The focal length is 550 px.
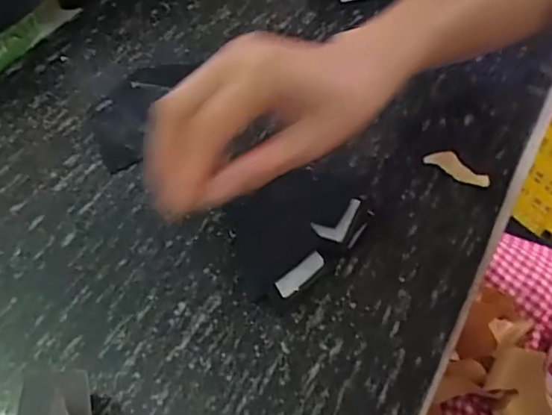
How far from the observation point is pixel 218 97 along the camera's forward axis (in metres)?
0.252

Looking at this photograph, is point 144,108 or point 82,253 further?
point 144,108

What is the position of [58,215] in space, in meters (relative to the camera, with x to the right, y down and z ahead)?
(-0.146, 0.005, 0.367)

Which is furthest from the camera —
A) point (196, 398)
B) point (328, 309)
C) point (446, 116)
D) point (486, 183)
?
point (446, 116)

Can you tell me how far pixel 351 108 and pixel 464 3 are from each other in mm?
123

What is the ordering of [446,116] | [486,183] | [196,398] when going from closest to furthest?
[196,398] → [486,183] → [446,116]

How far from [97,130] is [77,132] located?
0.054 ft

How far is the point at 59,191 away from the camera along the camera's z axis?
0.380m

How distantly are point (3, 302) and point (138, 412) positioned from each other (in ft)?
0.359

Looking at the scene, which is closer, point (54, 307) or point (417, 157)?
point (54, 307)

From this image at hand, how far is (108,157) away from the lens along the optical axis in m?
0.394

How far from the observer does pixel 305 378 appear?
1.023 ft

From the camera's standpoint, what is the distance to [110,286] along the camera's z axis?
34.0cm

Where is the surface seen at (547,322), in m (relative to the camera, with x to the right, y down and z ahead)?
(0.226, 0.096, 0.456)

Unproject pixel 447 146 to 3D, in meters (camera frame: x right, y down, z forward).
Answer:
(0.130, -0.046, 0.416)

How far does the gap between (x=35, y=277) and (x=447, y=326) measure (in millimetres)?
256

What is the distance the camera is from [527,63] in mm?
479

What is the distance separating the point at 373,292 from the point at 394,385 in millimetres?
58

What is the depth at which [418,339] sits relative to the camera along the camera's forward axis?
12.90 inches

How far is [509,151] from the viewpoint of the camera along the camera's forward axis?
0.415 m

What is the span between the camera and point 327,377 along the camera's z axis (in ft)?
1.026

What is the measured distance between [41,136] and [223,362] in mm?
221
